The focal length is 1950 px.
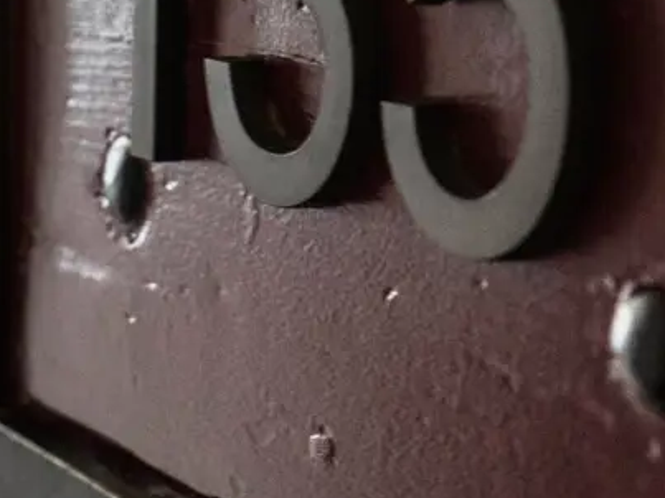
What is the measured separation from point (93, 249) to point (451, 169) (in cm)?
20

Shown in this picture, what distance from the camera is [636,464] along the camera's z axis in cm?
47

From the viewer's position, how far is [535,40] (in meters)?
0.46

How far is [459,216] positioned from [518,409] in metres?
0.05

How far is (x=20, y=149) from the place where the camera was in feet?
2.26

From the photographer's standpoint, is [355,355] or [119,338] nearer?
[355,355]

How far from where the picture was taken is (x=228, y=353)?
599 mm

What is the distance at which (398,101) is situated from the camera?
1.67 feet

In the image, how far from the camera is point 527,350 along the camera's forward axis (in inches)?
19.3

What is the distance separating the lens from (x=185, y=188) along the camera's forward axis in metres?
0.61

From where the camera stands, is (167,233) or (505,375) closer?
(505,375)

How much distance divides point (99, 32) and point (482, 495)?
0.22 meters

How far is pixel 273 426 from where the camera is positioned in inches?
23.1

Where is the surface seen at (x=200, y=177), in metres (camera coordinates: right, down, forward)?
(-0.04, -0.02, 0.60)

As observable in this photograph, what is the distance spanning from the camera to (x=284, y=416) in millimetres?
580

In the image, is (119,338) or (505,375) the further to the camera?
(119,338)

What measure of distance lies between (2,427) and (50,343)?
0.12ft

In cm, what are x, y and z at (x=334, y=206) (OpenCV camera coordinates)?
(0, -1, 55)

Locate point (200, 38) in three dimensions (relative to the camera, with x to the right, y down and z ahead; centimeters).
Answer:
(-4, -6, 59)

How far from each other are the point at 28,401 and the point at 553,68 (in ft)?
1.02

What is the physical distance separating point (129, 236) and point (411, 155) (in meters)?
0.16
